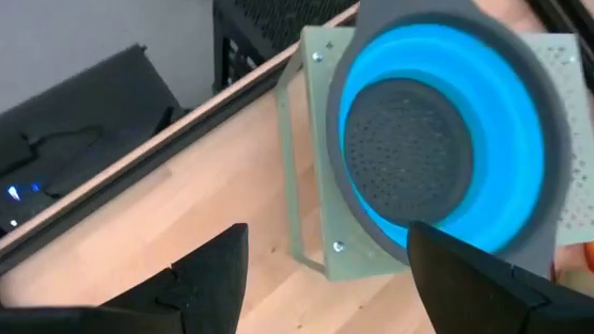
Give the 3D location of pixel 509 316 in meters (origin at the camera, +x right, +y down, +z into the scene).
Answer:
(0.039, 0.027, 0.063)

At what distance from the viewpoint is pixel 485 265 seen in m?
0.07

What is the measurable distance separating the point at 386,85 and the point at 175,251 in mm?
300

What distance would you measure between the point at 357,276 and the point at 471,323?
23.5 centimetres

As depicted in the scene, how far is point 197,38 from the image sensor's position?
1338 mm

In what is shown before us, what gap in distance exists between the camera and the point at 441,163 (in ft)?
1.07

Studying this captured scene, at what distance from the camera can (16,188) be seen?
2.263ft

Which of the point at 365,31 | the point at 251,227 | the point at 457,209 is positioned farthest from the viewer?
the point at 251,227

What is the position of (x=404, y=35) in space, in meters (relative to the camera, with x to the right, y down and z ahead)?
(0.084, -0.102, 0.271)

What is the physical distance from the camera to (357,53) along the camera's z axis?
23.7 cm

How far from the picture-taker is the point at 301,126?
46.7cm

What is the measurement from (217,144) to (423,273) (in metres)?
0.37

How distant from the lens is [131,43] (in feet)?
4.20

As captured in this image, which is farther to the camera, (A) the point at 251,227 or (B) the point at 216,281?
(A) the point at 251,227

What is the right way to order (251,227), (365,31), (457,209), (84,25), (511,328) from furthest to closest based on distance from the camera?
(84,25), (251,227), (457,209), (365,31), (511,328)

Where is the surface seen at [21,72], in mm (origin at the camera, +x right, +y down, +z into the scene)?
(-954, -329, 1184)

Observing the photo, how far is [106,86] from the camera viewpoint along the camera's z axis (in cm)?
74.8

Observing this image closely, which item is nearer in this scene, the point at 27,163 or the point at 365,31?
the point at 365,31

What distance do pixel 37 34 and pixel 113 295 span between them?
4.095 ft

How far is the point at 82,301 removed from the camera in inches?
14.92

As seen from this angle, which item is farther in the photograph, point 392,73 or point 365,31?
point 392,73

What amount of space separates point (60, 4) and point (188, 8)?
0.45 meters

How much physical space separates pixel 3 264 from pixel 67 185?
0.39 m
